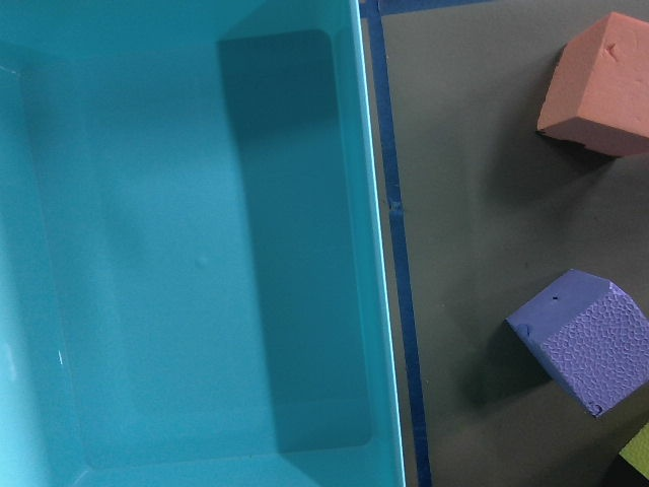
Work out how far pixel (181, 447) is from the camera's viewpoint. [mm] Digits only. 357
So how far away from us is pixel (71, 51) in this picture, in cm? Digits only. 31.5
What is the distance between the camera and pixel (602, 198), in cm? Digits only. 33.2
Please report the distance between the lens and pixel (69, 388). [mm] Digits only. 351
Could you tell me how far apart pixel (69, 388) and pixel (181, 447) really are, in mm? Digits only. 94
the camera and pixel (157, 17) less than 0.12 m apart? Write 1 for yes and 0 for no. 0
